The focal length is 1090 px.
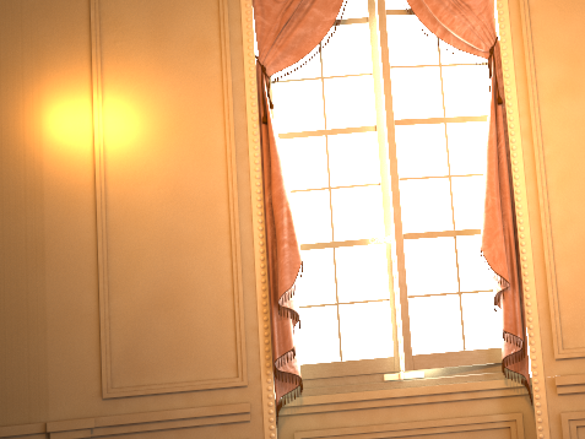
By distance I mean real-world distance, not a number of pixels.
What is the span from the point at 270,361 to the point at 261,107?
1.32 metres

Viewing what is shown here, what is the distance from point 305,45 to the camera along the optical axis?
587 centimetres

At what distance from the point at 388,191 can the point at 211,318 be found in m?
1.15

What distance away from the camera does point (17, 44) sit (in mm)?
5589

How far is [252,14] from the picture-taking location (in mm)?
5874

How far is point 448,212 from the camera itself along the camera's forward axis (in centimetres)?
580

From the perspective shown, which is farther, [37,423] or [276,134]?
[276,134]

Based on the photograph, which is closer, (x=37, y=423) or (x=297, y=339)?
(x=37, y=423)

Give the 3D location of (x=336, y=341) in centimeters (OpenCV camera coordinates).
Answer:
(24, 65, 587)

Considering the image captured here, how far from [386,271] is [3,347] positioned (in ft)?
6.35

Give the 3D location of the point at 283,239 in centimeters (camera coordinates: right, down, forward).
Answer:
(-4, 10, 556)

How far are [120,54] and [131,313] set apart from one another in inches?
52.2

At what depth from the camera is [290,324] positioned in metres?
5.60

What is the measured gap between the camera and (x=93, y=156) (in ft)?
18.5

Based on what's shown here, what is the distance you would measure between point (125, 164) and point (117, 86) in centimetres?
41

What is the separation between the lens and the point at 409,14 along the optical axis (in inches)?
233

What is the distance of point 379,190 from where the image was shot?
5.93 m

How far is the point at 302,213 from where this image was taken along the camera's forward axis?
5.98 metres

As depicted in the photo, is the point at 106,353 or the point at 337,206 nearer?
the point at 106,353

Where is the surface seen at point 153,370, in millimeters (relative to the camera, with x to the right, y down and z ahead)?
(-670, 743, 5556)

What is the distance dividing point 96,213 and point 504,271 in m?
2.06
